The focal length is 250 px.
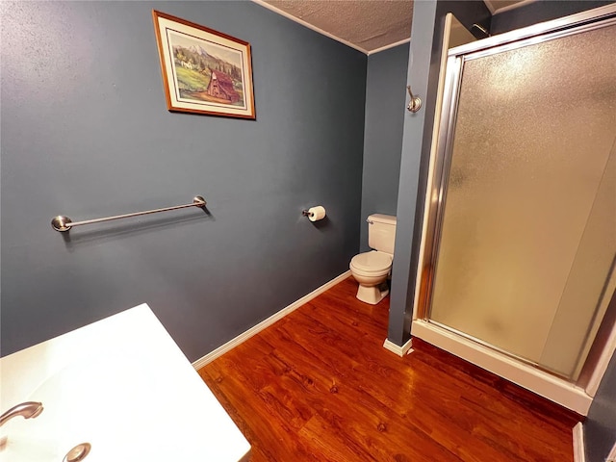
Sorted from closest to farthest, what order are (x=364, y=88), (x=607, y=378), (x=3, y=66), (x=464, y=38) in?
1. (x=3, y=66)
2. (x=607, y=378)
3. (x=464, y=38)
4. (x=364, y=88)

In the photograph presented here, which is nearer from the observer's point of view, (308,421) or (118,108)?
(118,108)

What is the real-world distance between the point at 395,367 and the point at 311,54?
7.19 ft

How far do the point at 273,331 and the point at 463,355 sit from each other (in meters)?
1.28

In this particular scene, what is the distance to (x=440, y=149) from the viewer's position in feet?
4.41

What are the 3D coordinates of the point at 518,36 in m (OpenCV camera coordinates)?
(0.90, -0.84, 1.06)

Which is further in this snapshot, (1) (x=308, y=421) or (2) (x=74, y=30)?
(1) (x=308, y=421)

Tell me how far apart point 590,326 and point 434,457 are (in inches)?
37.1

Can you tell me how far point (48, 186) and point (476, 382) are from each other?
2.32 metres

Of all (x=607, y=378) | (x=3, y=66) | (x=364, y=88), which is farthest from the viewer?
(x=364, y=88)

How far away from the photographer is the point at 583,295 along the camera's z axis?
1.14m

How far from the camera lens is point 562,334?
48.5 inches

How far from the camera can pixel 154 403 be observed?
66cm

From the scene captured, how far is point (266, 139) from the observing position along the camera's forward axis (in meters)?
1.62

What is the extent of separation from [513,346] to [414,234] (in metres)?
0.83

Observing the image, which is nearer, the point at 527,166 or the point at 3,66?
the point at 3,66

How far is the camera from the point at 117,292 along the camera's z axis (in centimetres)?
118

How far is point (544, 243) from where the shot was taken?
120 centimetres

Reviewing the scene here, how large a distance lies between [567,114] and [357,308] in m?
1.74

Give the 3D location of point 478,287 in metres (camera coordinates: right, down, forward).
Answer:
(1.01, 0.33, 1.46)

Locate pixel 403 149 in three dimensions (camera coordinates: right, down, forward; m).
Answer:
(0.52, -0.45, 1.35)

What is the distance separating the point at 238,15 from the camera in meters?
1.34

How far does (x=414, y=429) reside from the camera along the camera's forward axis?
1.22 meters
